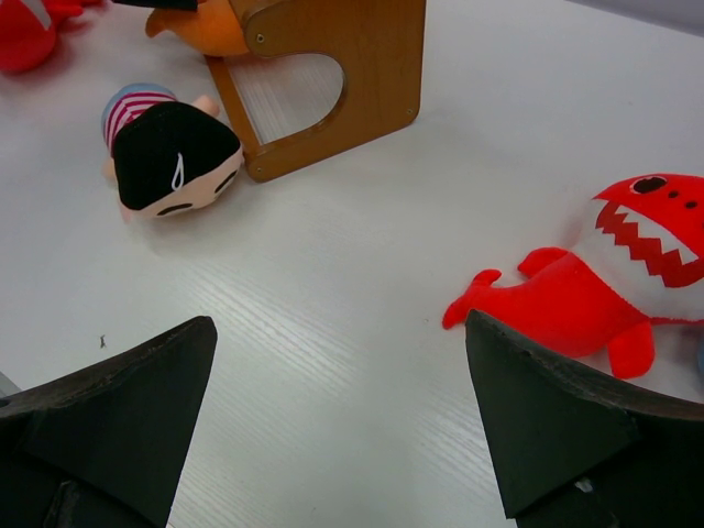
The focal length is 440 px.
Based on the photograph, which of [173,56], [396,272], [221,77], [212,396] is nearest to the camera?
[212,396]

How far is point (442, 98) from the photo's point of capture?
18.93 inches

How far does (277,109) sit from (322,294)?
9.25 inches

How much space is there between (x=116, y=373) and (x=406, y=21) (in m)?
0.360

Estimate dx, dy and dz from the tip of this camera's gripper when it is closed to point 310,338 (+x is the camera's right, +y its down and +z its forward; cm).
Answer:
(-3.2, 4.2, 22.7)

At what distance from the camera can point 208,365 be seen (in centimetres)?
14.4

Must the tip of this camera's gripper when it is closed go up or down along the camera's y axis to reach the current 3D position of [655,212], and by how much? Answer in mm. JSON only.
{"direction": "up", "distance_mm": 56}

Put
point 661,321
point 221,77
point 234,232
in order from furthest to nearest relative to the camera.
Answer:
point 221,77 → point 234,232 → point 661,321

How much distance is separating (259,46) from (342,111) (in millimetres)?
109

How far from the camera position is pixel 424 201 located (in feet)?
1.393

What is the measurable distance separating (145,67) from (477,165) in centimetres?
43.6

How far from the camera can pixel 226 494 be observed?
32.9cm

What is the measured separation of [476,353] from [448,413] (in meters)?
0.223

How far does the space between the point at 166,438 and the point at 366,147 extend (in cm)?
39.5

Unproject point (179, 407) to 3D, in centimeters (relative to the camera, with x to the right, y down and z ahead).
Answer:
(-4.8, 3.8, 11.8)

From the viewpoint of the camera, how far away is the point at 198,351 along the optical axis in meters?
0.133

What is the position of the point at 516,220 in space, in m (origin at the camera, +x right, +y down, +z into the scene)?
(0.152, -0.044, 0.407)

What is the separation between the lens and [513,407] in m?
0.105

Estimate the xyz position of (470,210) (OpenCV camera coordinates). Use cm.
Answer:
(11.1, -5.4, 41.6)

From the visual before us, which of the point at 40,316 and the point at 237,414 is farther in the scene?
the point at 40,316

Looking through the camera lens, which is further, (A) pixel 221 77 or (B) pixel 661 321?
(A) pixel 221 77

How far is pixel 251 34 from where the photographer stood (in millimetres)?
313

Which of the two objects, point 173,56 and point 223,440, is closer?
point 223,440

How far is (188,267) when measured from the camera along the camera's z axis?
16.45 inches

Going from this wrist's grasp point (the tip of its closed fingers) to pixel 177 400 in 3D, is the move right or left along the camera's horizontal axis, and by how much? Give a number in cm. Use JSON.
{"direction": "left", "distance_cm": 4.2}

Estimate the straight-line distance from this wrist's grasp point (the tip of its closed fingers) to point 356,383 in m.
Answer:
0.220

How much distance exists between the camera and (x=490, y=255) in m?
0.393
